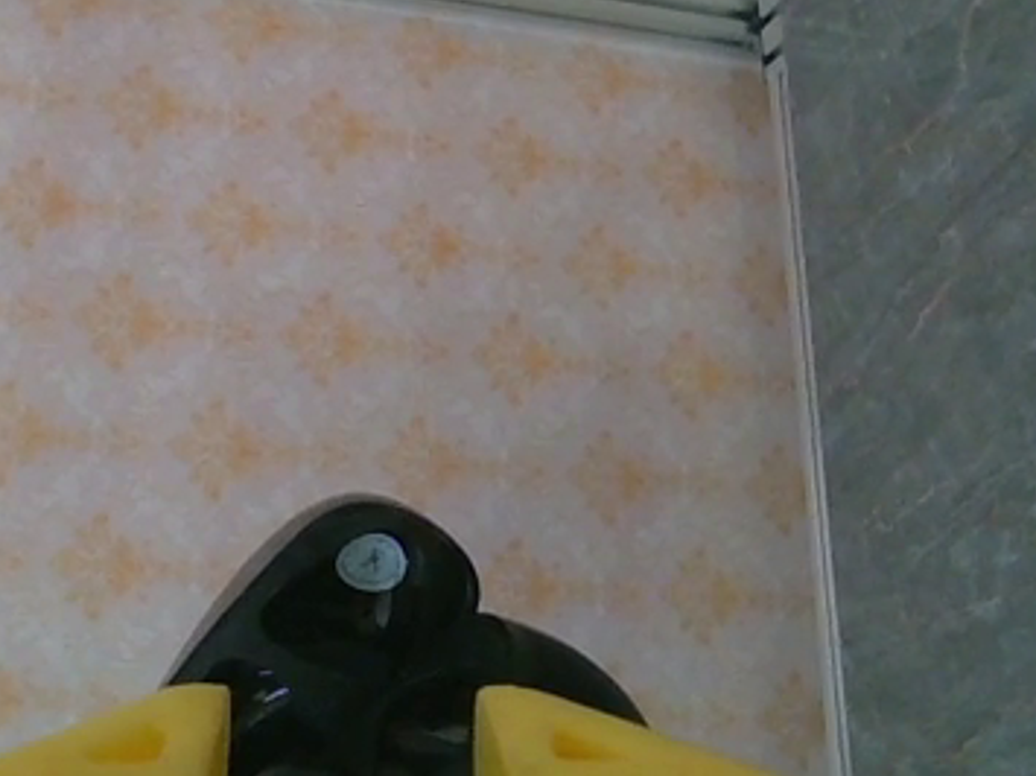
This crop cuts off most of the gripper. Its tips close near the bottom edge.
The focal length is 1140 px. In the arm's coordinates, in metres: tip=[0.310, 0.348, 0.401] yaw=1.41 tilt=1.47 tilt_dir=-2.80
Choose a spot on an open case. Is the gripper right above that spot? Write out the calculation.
Open case: at (389, 614)
Where the gripper would land: right of the image
Error right in the image ~ -0.018 m
Error up in the image ~ 0.016 m
Image right, in the arm's axes = (cos(yaw), sin(yaw)) = (cos(1.41), sin(1.41)) = (0.160, 0.987)
Image up, in the arm's axes = (-sin(yaw), cos(yaw)) = (-0.987, 0.160)
Move = error right * image right + error up * image up = -0.018 * (0.160, 0.987) + 0.016 * (-0.987, 0.160) = (-0.019, -0.015) m
New position = tip + move = (0.310, 0.348) + (-0.019, -0.015) = (0.291, 0.333) m
Length of the move = sqrt((-0.019)**2 + (-0.015)**2) = 0.024 m
Lined up (within 0.02 m)? 0.024 >= 0.02, so no
